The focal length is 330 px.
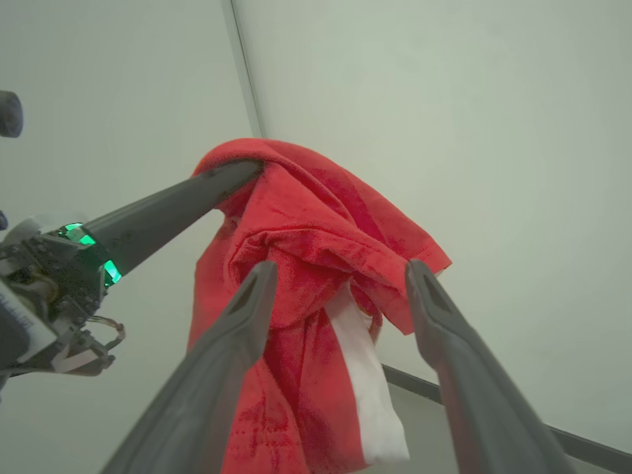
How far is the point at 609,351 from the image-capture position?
43.4cm

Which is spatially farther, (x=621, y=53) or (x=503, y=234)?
(x=503, y=234)

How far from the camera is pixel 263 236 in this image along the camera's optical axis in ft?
0.502

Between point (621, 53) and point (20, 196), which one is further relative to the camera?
point (20, 196)

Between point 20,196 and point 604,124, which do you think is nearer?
point 604,124

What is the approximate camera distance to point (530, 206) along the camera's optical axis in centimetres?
47.1

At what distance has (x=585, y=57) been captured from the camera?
0.373 meters

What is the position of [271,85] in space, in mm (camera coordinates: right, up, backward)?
(-107, 376, -848)

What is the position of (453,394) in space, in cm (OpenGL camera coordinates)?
(2.9, -3.4, -6.4)

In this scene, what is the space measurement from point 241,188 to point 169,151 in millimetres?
679

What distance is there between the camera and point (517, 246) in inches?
19.82

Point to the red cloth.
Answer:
[321, 198]

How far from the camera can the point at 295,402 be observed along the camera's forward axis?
152 mm

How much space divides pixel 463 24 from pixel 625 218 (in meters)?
0.359

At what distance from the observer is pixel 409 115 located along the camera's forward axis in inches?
23.03

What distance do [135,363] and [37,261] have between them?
0.674 meters

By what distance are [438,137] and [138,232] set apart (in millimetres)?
527

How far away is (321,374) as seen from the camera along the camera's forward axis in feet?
0.513
